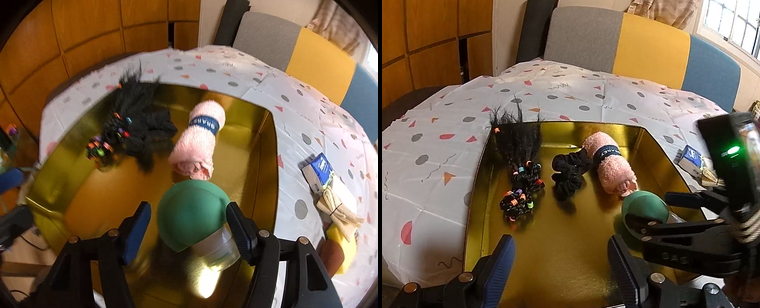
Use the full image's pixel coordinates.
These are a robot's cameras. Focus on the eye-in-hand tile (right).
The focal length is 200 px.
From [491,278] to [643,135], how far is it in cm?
34.9

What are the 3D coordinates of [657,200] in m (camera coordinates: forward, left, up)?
(0.222, -0.107, -0.054)

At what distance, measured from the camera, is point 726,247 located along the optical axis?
0.283ft

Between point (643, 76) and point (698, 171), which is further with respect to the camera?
point (643, 76)

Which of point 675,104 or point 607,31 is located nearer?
point 675,104

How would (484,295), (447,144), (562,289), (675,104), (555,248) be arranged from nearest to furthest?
(484,295) < (562,289) < (555,248) < (447,144) < (675,104)

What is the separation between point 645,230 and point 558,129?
0.230 m

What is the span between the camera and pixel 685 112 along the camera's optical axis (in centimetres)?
67.4

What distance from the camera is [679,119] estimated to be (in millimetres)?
607

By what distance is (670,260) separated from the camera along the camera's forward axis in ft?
0.392

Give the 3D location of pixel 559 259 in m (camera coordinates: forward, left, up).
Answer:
(0.200, 0.012, -0.117)

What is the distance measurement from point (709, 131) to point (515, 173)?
0.729 ft

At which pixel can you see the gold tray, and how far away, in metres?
(475, 205), 0.198 metres

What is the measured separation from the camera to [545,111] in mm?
472

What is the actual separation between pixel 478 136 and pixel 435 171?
0.378 ft

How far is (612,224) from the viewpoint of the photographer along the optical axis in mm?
246

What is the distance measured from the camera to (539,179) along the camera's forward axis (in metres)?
0.268

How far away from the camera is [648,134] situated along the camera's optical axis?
344mm
